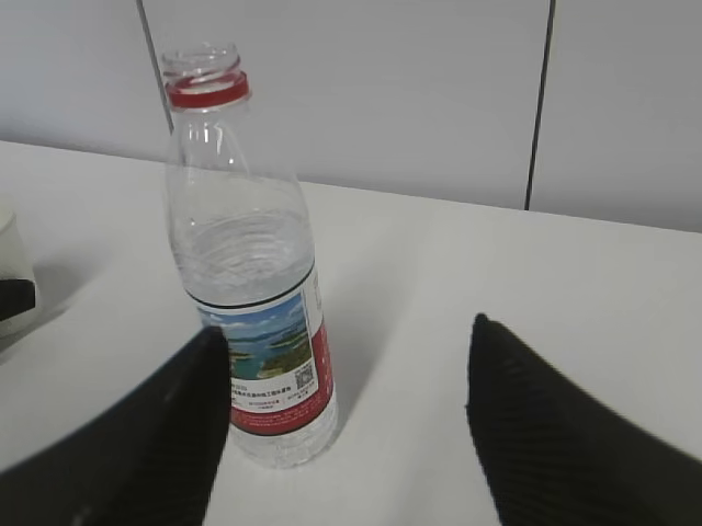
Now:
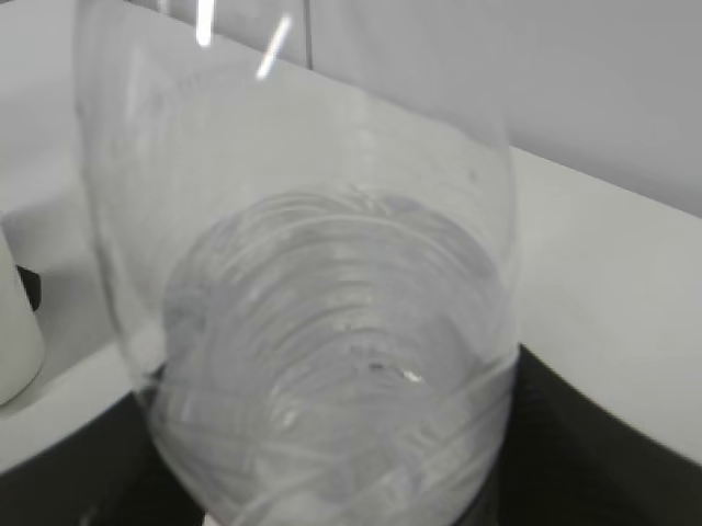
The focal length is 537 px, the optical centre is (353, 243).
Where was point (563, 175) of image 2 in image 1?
[371, 191]
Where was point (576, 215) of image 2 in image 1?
[382, 210]
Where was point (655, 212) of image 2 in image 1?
[424, 198]
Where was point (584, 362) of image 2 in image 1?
[397, 277]
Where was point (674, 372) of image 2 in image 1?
[442, 269]
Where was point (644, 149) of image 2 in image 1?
[407, 164]
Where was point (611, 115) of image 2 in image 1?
[384, 150]
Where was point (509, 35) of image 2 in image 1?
[315, 117]
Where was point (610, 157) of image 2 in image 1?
[392, 174]
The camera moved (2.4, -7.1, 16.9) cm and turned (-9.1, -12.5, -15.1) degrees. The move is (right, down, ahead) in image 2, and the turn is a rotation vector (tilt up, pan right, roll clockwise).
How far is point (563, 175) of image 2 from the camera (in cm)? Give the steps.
In image 1: (371, 191)
Lens distortion: small
With the camera's turn undone = (371, 191) rotated by (9.1, 12.5, 15.1) degrees = (518, 123)
Shift in y = 123 - 175 = -52 px
Pixels from centre = 123 - 243 = -120 px
Depth = (focal length * move down - pixels from centre * move ahead) / shift = (537 * (-7.1) - (-120) * 16.9) / (-52) = (-3812.7 - (-2028)) / (-52) = -1784.7 / (-52) = 34.3 cm
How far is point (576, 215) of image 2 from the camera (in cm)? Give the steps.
In image 1: (382, 210)
Lens distortion: small
With the camera's turn undone = (382, 210) rotated by (9.1, 12.5, 15.1) degrees = (524, 146)
Shift in y = 146 - 215 = -69 px
Pixels from centre = 146 - 243 = -97 px
Depth = (focal length * move down - pixels from centre * move ahead) / shift = (537 * (-7.1) - (-97) * 16.9) / (-69) = (-3812.7 - (-1639.3)) / (-69) = -2173.4 / (-69) = 31.5 cm
